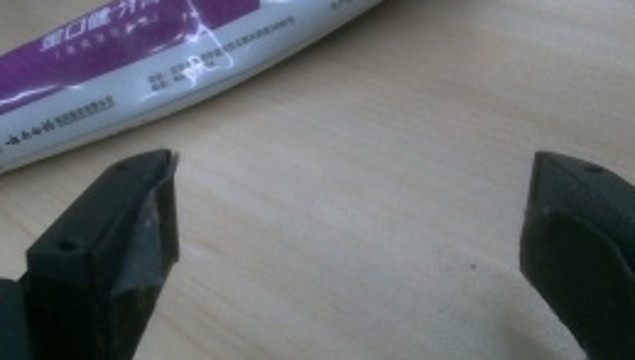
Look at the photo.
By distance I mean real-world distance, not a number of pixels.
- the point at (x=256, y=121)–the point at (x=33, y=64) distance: 6.5 centimetres
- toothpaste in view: yes
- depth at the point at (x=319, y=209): 14.1 centimetres
